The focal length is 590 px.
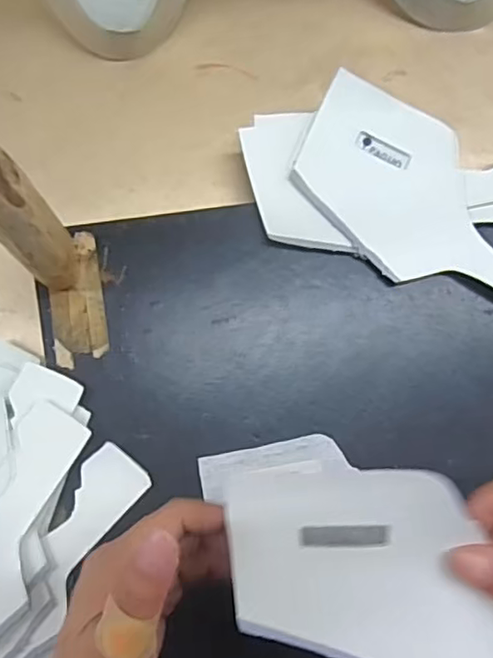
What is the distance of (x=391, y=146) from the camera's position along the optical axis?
37.4 centimetres

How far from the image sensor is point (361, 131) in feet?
1.22

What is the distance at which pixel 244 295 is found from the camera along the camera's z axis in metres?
0.36

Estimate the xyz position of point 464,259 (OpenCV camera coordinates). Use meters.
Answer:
(0.131, -0.040, 0.365)

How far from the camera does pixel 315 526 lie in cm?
23.2

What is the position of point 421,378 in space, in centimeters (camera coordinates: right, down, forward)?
(10.6, 3.1, 35.8)

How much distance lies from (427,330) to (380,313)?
0.03m

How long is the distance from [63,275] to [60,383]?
61mm

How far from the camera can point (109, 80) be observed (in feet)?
1.32

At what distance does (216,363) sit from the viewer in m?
0.36

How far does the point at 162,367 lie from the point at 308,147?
15.9 cm

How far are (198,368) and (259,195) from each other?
110mm

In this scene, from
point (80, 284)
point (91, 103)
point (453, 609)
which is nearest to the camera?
point (453, 609)

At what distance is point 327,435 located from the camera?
1.152ft

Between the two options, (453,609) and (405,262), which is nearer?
(453,609)

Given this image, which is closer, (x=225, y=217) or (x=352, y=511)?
(x=352, y=511)

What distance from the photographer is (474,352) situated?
1.189ft

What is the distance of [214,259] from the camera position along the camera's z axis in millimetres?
366

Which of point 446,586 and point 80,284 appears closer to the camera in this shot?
point 446,586

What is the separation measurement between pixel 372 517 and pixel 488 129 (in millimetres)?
296

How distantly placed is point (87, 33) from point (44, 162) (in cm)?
8.5

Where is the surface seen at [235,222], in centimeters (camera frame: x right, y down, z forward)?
(-0.7, -6.3, 36.8)

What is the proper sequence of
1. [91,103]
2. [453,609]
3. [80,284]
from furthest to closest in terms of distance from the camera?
[91,103] → [80,284] → [453,609]
